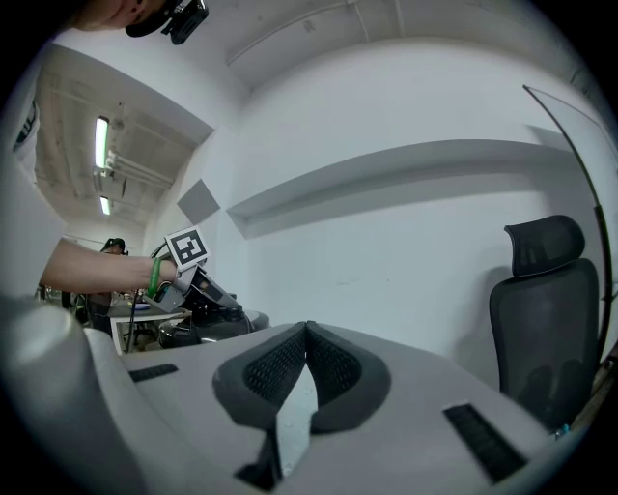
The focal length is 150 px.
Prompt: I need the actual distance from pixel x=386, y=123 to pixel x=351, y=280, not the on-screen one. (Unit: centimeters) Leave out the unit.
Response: 62.2

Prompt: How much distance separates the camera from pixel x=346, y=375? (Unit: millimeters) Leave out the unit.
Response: 64

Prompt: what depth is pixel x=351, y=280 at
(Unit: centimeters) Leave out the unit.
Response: 55.4

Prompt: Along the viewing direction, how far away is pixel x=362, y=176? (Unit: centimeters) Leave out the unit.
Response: 54.7

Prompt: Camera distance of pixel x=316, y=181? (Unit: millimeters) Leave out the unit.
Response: 572

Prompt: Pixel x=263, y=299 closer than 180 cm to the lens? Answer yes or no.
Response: yes

